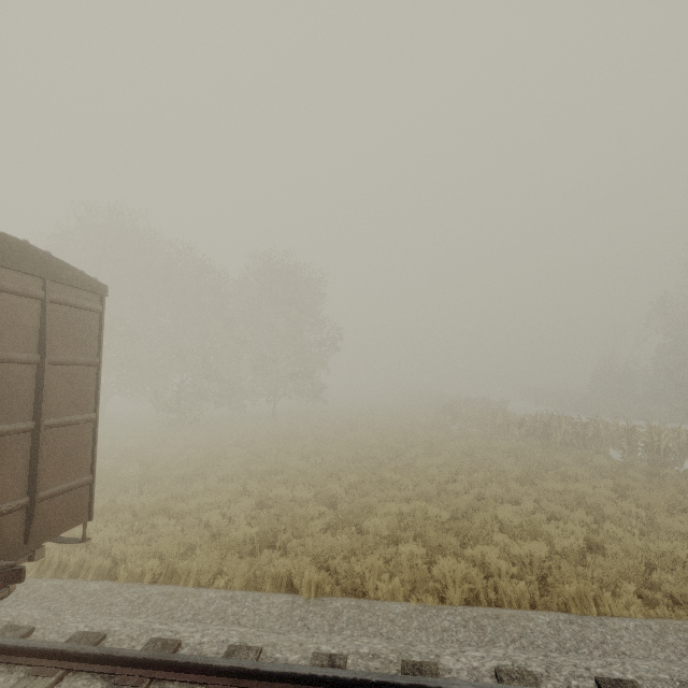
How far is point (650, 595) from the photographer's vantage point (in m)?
5.98

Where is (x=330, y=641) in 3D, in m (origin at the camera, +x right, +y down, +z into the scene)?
(-0.17, 3.77, 4.37)

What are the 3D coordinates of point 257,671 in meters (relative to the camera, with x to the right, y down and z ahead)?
(-0.92, 3.47, 3.64)

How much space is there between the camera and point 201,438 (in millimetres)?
18984

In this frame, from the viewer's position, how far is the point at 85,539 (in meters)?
5.28

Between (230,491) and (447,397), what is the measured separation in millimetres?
31732

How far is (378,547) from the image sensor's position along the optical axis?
7.28 metres

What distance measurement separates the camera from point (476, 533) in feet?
25.4

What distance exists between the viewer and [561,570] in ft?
20.2

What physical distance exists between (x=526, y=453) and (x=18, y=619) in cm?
1716

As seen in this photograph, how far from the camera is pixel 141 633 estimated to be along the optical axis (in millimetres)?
4473

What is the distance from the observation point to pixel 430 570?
23.1 feet

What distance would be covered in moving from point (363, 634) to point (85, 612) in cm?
414

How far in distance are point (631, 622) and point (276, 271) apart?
23974 millimetres

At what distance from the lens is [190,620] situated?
492 cm

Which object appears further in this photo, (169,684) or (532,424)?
(532,424)

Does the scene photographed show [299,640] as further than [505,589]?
No

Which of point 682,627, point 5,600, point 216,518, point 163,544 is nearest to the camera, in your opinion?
point 682,627

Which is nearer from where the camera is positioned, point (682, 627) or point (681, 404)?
point (682, 627)

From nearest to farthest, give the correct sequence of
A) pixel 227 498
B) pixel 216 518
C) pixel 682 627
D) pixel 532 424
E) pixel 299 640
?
pixel 299 640
pixel 682 627
pixel 216 518
pixel 227 498
pixel 532 424

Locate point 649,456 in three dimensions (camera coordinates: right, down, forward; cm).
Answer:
(1270, 467, 1429)

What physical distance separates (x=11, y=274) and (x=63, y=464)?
8.67 ft
